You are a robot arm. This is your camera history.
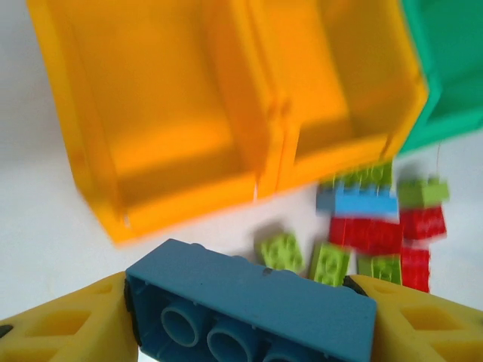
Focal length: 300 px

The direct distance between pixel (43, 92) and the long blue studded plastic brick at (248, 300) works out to 231mm.
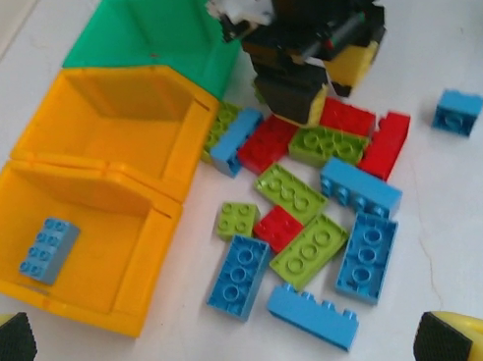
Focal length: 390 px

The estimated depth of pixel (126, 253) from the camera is 370mm.
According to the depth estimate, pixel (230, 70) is 435mm from the camera.
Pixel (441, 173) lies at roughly 337mm from the camera.
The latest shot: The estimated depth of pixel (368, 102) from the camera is 392mm.
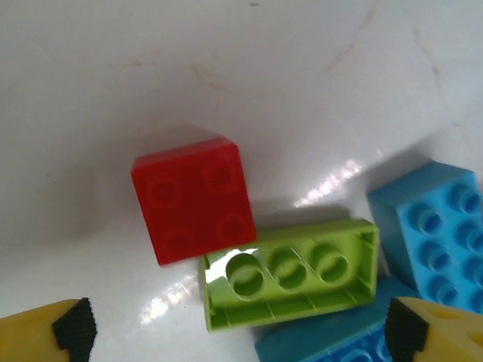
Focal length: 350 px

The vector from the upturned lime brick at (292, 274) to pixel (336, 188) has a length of 36mm.
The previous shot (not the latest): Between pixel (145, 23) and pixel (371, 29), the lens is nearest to pixel (371, 29).
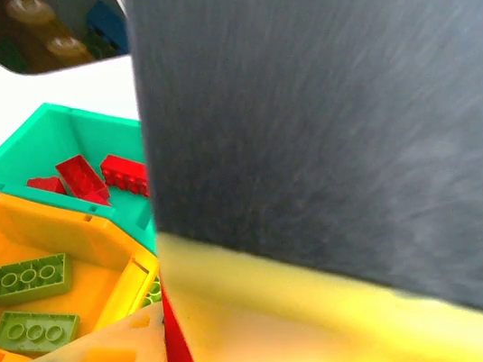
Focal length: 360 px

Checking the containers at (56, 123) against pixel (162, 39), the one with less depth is pixel (162, 39).
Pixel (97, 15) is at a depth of 101mm.
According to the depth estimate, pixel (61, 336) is 286mm from the camera.
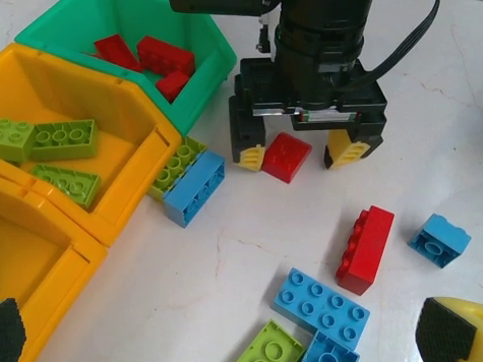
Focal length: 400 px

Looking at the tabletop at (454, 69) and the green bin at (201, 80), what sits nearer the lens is the green bin.
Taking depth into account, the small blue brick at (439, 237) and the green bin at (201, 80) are 246mm apart.
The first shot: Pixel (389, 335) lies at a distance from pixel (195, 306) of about 45mm.
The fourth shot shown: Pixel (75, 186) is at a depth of 375mm.
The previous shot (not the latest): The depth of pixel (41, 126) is 371mm.
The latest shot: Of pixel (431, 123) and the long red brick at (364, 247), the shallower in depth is the long red brick at (364, 247).
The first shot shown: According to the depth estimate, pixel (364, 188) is 261mm from the camera.
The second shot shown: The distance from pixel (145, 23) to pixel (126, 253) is 297mm.
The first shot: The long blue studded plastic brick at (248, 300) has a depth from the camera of 69mm.
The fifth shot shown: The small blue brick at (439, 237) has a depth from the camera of 320mm.
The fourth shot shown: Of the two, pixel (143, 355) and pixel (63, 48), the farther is pixel (63, 48).
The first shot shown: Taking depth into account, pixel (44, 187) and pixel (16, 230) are 35mm apart.
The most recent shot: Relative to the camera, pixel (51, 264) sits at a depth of 318mm.
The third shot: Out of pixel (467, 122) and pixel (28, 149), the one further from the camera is pixel (467, 122).
